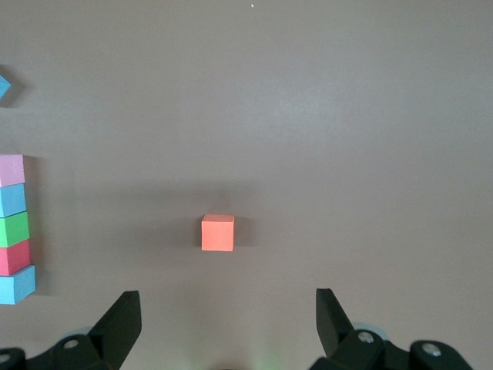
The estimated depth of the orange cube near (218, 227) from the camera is 0.587 meters.
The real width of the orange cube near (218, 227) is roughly 0.062 meters.
